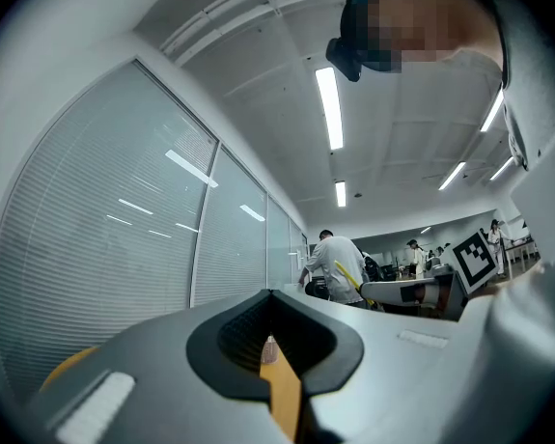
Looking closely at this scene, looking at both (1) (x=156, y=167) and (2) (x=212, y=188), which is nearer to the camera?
(1) (x=156, y=167)

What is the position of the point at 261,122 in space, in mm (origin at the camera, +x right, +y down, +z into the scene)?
(-260, -1698, 2177)

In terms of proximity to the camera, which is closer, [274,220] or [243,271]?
[243,271]

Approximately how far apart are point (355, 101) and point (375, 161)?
1.76 metres

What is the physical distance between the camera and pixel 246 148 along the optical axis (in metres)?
1.81

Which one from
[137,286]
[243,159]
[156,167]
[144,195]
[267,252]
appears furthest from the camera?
[267,252]

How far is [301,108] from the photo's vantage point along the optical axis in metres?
2.03

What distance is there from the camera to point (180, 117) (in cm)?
86.7

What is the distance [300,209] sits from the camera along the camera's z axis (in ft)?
13.97

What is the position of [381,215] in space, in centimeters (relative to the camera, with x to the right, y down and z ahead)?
(328.4, -19.8, 409.1)

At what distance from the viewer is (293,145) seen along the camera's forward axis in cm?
268.1

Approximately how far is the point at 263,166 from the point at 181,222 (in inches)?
66.07

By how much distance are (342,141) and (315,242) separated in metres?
3.26

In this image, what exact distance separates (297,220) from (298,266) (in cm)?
118.0

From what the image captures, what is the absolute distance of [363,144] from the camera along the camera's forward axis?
2.71 m

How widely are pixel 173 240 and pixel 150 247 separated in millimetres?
153

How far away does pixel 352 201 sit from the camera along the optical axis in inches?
176.86

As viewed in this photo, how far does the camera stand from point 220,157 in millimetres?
1291

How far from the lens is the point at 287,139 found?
2551mm

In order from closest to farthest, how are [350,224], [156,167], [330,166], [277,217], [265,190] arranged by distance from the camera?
[156,167]
[265,190]
[277,217]
[330,166]
[350,224]

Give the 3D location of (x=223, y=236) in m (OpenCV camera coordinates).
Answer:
(-0.460, 0.128, 1.186)

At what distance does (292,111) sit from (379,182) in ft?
11.21

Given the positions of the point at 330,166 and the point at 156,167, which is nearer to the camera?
the point at 156,167
